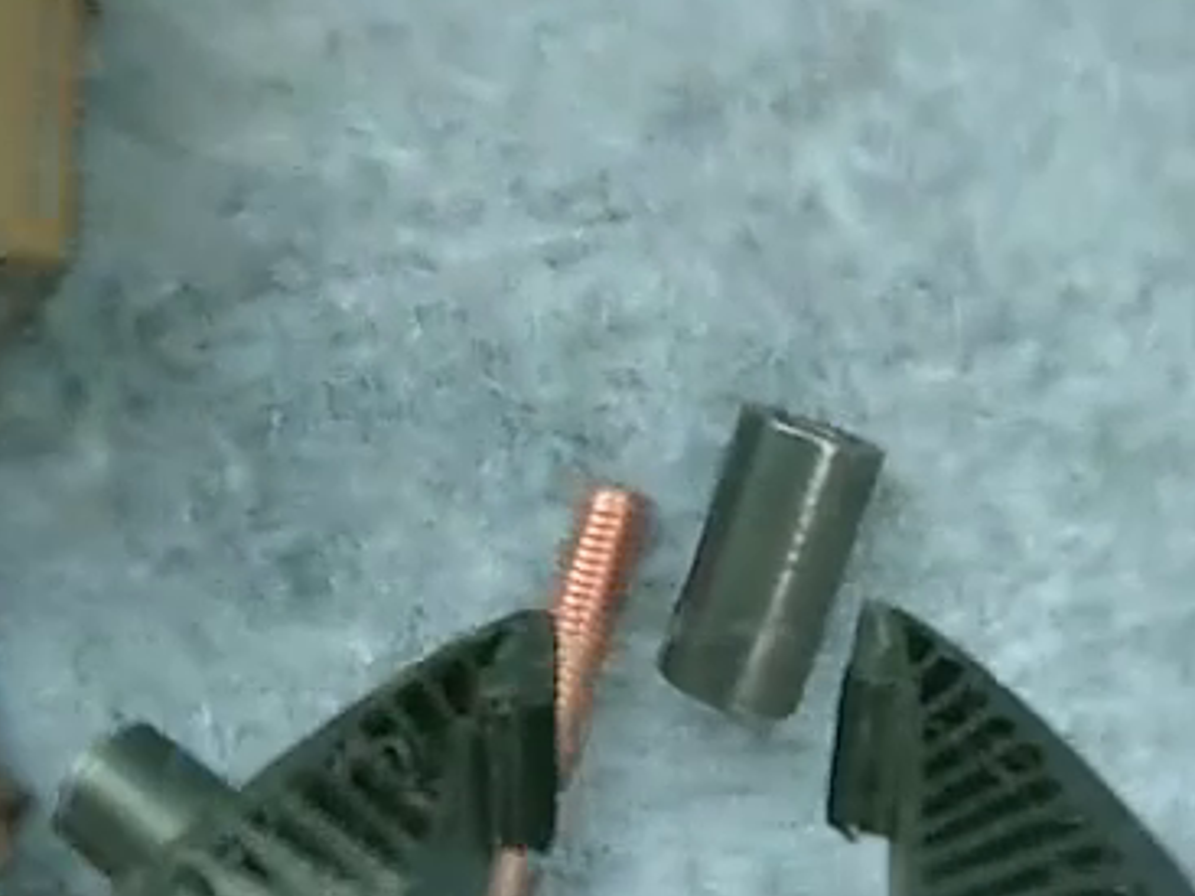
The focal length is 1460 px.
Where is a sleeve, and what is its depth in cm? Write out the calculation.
Pixel: (770, 516)
Edges: (720, 709), (816, 422)
Size in the image = sqrt((816 - 720)**2 + (709 - 422)**2) = 303 px
Actual size ~ 3.4 cm
Depth = focal length * actual size / size in the image = 1460 * 3.4 / 303 = 16.4 cm
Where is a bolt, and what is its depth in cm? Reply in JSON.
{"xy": [594, 575], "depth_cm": 18.1}
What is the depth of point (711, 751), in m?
0.184
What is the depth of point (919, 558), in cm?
17.9
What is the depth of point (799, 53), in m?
0.184
